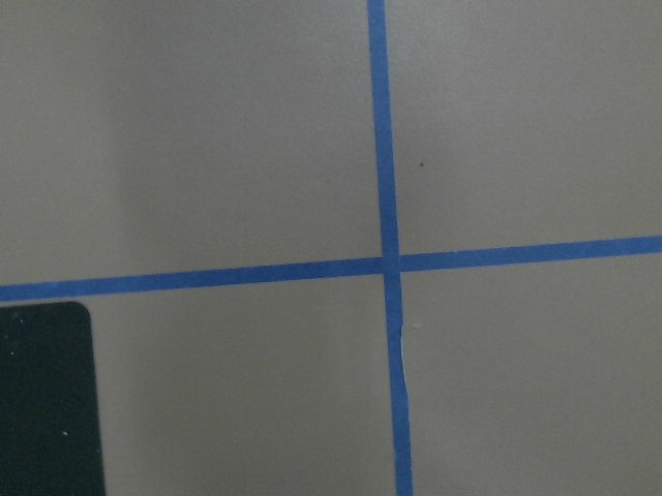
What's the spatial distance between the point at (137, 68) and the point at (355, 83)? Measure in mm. About 129 mm apart.
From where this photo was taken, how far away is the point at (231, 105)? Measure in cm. Looks like 28.1 cm.
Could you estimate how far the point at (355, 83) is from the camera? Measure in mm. Maybe 279 mm.
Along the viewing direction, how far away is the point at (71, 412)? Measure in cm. It's roughly 28.7 cm from the lens.
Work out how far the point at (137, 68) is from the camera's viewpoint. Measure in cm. Looks like 28.1 cm.
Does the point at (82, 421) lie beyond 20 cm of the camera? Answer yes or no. Yes.
